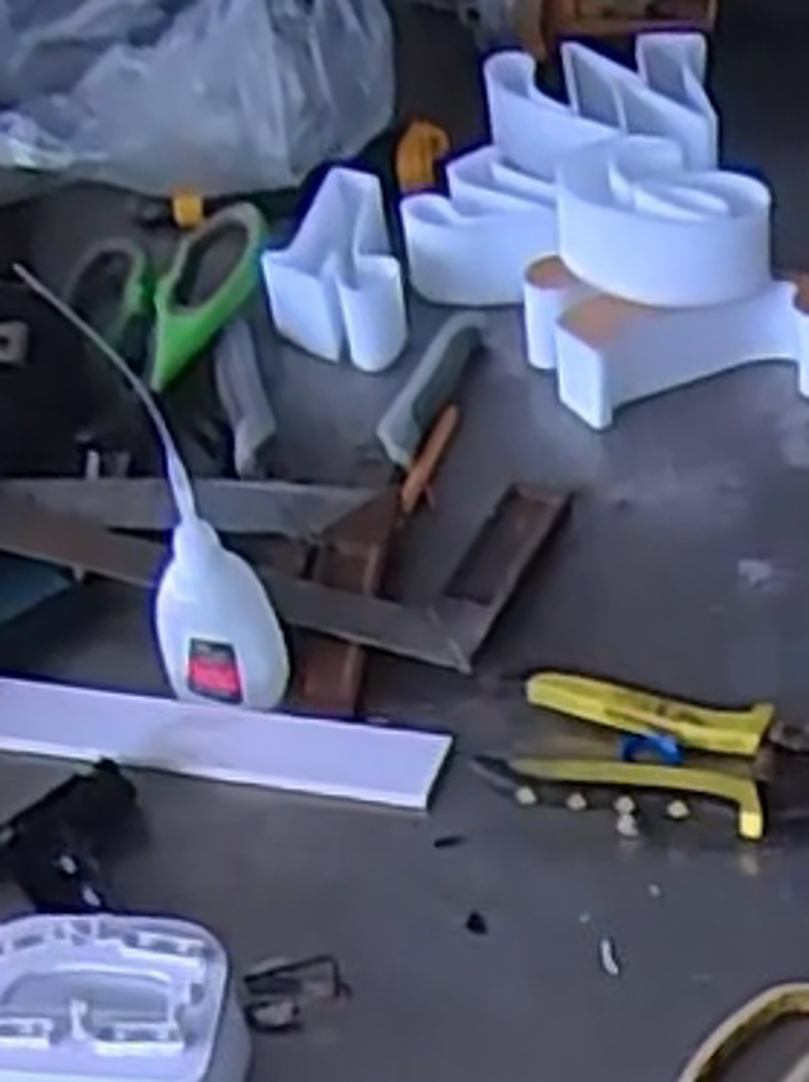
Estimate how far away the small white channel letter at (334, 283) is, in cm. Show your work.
Opposite edges: (332, 168), (373, 375)
Physical size ≈ 9.5 cm
Size in the image = √((373 − 332)² + (375 − 168)²) = 211 px
Focal length ≈ 1800 px
Depth = focal length × physical size / size in the image = 1800 × 9.5 / 211 = 81.0 cm
